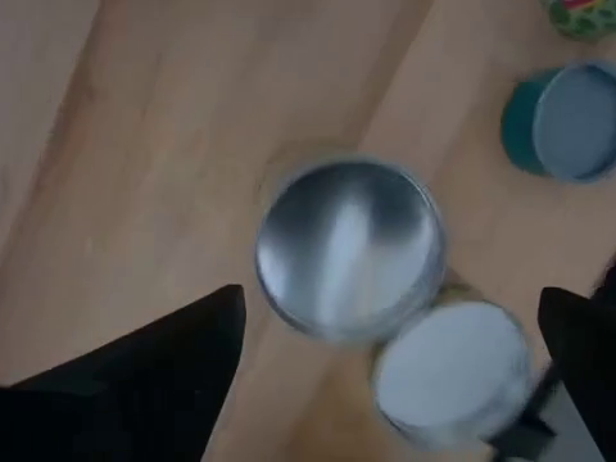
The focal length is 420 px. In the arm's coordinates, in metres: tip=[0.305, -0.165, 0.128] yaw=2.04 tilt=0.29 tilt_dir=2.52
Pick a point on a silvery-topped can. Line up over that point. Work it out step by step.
Silvery-topped can: pixel (349, 248)
Spot straight below the gripper: (361, 264)
Gap right in the picture ≈ -0.004 m
Gap up in the picture ≈ 0.007 m
Picture right, in the arm's axes = (cos(yaw), sin(yaw)) = (cos(2.04), sin(2.04)) = (-0.452, 0.892)
Picture up, in the arm's axes = (-sin(yaw), cos(yaw)) = (-0.892, -0.452)
Move = gap right × picture right + gap up × picture up = -0.004 × (-0.452, 0.892) + 0.007 × (-0.892, -0.452) = (-0.004, -0.007) m
Goal = tip + move = (0.305, -0.165) + (-0.004, -0.007) = (0.301, -0.172) m
Length of the move = √((-0.004)² + (-0.007)²) = 0.008 m
Lined up before the move (within 0.02 m)? 0.008 < 0.02, so yes
